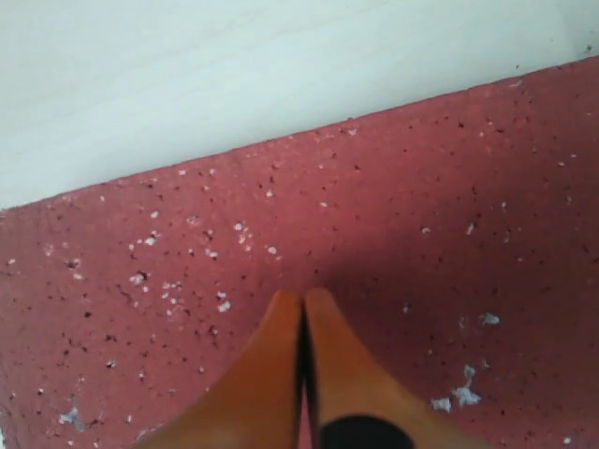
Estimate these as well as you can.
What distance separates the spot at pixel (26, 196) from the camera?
20.4 cm

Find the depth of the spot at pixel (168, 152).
20.6 cm

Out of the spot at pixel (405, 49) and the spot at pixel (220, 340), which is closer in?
The spot at pixel (220, 340)

